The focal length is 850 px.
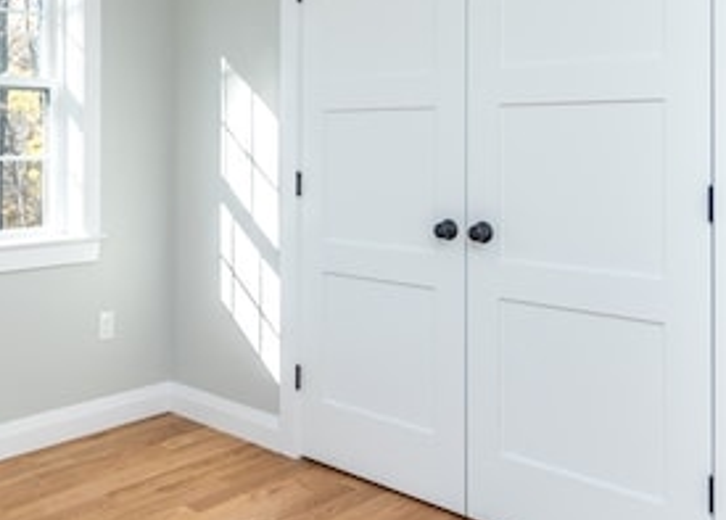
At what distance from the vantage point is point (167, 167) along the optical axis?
396cm

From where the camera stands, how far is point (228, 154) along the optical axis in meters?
3.71

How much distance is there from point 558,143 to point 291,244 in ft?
4.14

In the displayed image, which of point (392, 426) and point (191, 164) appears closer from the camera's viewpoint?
point (392, 426)

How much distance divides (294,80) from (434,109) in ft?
2.33

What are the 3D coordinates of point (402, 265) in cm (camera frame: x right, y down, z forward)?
(14, 1, 312)

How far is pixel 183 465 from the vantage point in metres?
3.46

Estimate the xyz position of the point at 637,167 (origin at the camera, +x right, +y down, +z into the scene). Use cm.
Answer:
(79, -28, 248)

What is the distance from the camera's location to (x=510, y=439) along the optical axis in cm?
289

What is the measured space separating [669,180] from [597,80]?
1.17 ft

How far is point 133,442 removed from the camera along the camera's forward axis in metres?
3.71

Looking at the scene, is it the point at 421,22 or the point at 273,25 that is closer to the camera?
the point at 421,22

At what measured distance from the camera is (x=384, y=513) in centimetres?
308

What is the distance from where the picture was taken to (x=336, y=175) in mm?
3284

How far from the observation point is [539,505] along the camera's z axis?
9.31 ft

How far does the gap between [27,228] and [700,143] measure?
267cm

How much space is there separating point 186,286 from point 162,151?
0.64 meters

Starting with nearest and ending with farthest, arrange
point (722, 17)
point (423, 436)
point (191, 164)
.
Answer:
point (722, 17) → point (423, 436) → point (191, 164)

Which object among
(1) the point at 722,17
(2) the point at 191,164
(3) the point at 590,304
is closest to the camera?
(1) the point at 722,17

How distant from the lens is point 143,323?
3.97 m

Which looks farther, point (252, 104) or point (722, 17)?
point (252, 104)

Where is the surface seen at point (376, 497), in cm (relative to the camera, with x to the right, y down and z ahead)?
(4, 82, 320)

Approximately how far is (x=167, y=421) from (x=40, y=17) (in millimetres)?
1883
